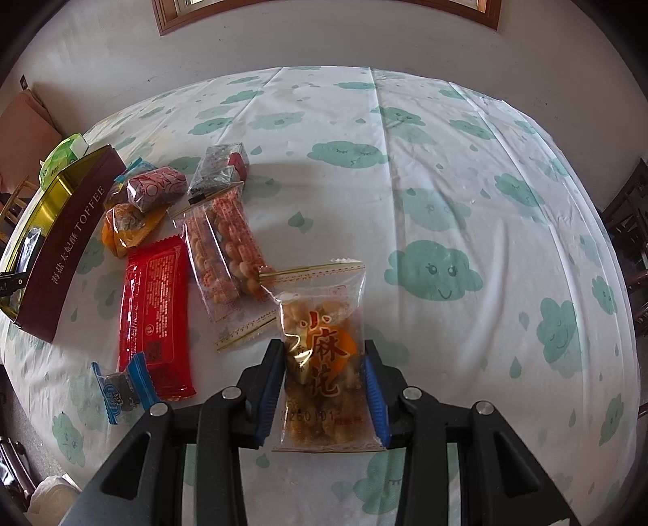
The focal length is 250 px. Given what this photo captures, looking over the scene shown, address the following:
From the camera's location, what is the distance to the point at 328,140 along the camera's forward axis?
218 millimetres

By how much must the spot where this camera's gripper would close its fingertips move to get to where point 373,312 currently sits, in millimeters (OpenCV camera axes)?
(30, -18, 9)

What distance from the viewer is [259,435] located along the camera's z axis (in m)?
0.07

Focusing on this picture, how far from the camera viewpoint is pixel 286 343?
115mm

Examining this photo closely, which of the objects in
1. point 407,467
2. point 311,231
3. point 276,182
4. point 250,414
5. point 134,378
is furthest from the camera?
point 276,182

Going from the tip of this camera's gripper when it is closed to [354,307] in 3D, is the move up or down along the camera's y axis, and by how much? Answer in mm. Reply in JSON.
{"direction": "up", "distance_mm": 23}

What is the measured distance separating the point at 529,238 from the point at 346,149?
7.42 inches

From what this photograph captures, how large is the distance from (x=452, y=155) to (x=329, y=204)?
6.03 inches

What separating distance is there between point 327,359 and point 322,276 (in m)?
0.04

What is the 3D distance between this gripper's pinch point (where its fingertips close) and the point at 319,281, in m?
0.04

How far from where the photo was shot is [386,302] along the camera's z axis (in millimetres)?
141

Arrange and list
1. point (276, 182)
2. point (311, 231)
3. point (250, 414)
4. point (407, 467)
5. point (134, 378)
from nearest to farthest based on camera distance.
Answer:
point (407, 467)
point (250, 414)
point (134, 378)
point (311, 231)
point (276, 182)

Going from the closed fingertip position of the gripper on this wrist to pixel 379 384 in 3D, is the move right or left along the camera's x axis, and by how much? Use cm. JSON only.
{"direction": "right", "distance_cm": 2.1}

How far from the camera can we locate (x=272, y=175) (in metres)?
0.20

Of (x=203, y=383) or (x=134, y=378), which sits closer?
(x=134, y=378)

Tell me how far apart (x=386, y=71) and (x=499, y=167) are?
0.34 meters

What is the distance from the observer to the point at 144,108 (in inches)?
14.76

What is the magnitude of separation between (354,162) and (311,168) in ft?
0.13

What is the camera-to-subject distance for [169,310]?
0.13m

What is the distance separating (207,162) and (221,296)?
118 mm

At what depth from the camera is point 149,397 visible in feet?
0.32

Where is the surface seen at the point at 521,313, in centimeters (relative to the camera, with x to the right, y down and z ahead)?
(14.2, 2.3, 13.1)

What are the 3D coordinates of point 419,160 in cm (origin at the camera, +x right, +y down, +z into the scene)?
(9.5, -11.3, 20.2)

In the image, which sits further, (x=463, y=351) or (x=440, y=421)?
(x=463, y=351)

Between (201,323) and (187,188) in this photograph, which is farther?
(187,188)

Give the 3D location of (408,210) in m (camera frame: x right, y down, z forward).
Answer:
(0.067, -0.052, 0.172)

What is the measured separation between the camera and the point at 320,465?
0.333 ft
